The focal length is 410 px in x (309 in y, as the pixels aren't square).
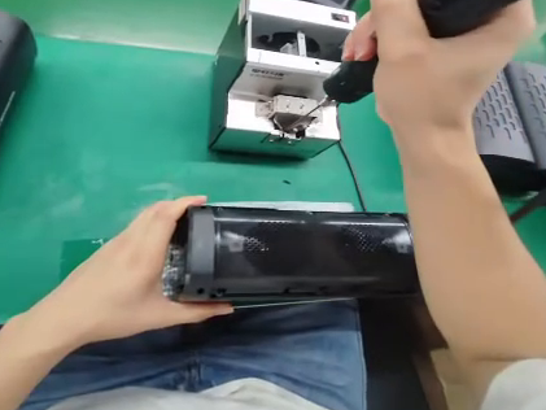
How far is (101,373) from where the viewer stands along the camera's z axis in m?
0.496

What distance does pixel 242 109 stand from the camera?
1.298 ft

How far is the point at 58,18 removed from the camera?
1.538 feet

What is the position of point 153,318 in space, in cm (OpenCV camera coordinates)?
(-9.3, 11.1, 34.3)

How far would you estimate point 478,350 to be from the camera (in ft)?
1.188

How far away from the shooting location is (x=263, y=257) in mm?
344

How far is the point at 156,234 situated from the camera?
337 millimetres

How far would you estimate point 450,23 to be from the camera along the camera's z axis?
0.598 ft

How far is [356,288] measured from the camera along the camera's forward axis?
378 millimetres

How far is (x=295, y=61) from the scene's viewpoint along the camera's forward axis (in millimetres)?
343
